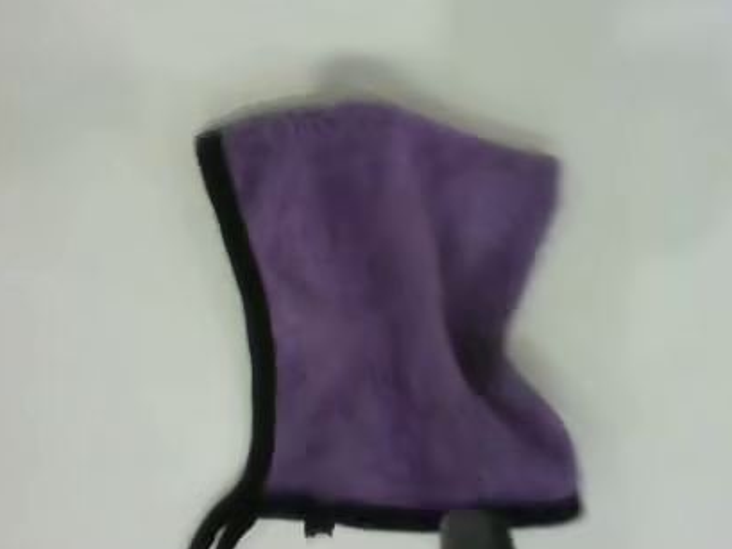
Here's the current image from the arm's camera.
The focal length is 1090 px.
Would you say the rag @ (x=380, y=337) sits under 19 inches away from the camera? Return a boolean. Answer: True
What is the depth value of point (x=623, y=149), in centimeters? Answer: 32.5
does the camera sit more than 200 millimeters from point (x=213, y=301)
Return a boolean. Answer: True
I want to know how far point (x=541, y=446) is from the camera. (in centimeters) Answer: 34.6
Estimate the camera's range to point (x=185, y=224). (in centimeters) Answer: 32.2
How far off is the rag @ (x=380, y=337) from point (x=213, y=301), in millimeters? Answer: 52
